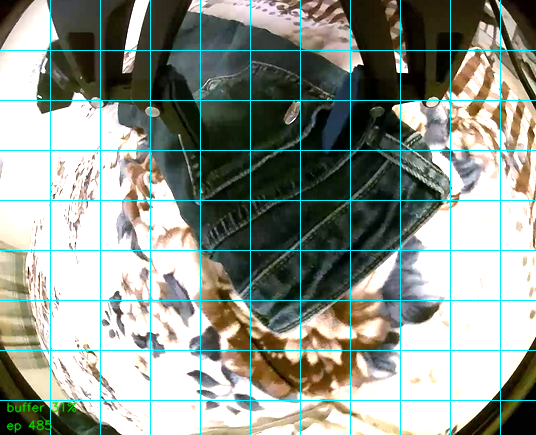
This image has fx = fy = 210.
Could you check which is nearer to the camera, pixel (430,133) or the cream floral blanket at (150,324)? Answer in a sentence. Pixel (430,133) is nearer.
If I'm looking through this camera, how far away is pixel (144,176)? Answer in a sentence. I'd estimate 9.2 inches.
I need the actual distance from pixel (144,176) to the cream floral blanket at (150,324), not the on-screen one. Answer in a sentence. The distance is about 7.5 inches.
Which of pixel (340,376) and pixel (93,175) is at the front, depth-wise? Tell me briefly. Looks like pixel (340,376).
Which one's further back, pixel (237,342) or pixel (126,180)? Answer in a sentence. Pixel (126,180) is the more distant one.
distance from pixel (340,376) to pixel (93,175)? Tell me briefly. Approximately 20.1 inches.
